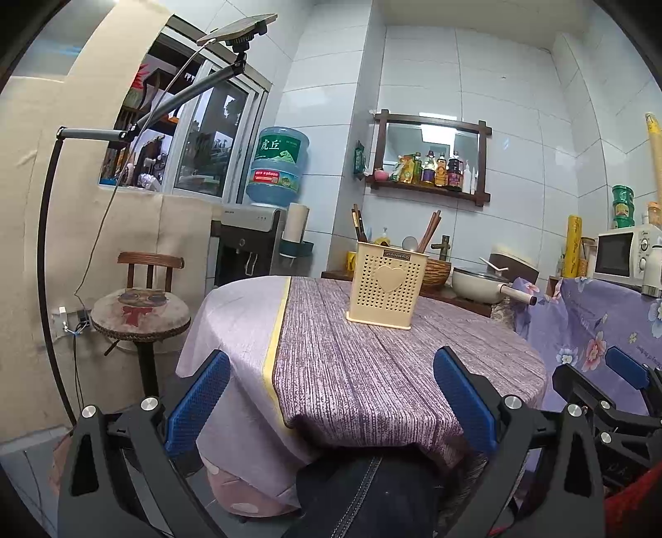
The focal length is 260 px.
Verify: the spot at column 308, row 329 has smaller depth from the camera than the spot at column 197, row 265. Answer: yep
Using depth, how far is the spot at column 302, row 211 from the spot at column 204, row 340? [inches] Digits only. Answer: 31.8
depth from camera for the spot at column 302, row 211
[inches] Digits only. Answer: 41.3
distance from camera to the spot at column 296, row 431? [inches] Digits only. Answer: 8.8
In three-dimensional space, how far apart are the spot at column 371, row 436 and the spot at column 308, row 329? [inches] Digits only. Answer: 8.9
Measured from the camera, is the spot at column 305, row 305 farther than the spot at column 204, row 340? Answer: yep
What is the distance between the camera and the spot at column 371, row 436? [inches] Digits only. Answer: 8.2
